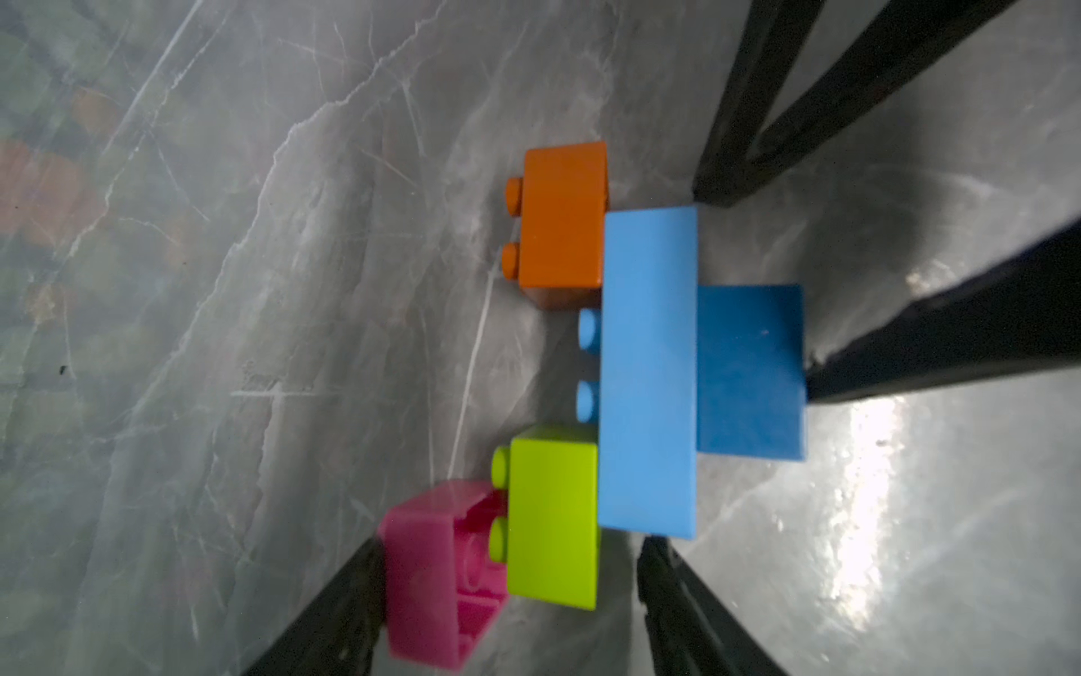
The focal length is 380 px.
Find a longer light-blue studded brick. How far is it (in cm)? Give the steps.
Position in the image: (647, 489)
Opposite edges: (600, 371), (696, 372)
Apparent span = √((696 − 600)² + (372 − 371)²) = 96 px
Real span ≈ 1.8 cm
Distance = focal length × real span / apparent span = 380 × 1.8 / 96 = 7.1 cm
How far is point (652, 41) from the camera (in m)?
0.116
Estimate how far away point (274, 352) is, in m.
0.145
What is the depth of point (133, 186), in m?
0.177
